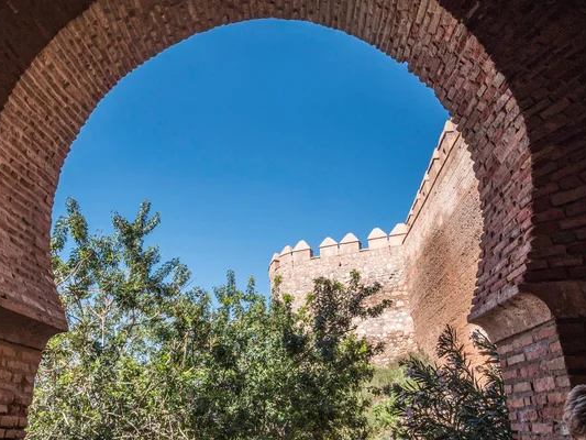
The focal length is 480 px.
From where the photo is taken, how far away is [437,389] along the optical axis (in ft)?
19.6

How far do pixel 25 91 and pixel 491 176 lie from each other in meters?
3.51

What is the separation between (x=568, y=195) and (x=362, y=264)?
18.1 m

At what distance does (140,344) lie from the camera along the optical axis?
30.3 feet

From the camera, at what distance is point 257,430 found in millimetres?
7765

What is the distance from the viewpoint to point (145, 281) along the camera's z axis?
9.69 m

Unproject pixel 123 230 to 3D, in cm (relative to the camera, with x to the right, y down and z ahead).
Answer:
(-354, 22, 990)

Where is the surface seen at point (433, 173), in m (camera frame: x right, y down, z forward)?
(4.04, -1.34, 13.87)

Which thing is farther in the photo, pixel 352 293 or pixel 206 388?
pixel 352 293

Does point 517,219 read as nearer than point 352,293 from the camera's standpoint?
Yes

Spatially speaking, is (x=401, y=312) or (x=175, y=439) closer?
(x=175, y=439)

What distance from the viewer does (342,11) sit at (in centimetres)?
433

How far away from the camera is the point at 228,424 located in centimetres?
761

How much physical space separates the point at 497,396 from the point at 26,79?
208 inches

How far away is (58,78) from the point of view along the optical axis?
3795 millimetres

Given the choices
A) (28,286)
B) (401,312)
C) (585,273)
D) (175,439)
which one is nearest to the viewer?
(585,273)

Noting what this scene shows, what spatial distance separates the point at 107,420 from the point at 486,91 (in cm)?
704

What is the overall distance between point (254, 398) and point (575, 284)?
6.24 m

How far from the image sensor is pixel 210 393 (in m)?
7.61

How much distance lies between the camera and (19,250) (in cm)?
340

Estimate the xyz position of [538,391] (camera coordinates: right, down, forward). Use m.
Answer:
(1.39, 0.97, 2.75)

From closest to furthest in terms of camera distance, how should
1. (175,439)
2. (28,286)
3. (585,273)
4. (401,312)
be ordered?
(585,273)
(28,286)
(175,439)
(401,312)

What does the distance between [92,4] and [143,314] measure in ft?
23.1
